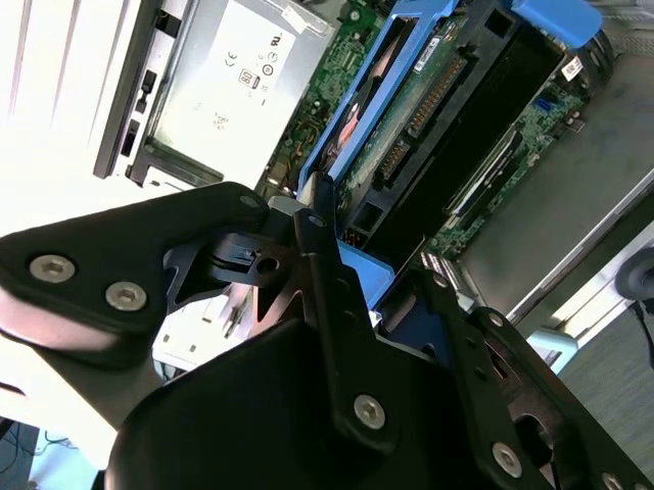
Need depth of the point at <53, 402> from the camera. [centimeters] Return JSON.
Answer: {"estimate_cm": 6.5}
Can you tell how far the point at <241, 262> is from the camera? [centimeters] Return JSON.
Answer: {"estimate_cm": 11.3}
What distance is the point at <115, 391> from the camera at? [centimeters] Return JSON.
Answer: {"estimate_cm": 6.4}
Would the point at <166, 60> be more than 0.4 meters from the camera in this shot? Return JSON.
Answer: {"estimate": false}
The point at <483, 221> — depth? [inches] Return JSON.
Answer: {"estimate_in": 18.2}
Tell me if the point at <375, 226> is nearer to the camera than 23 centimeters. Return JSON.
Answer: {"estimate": true}
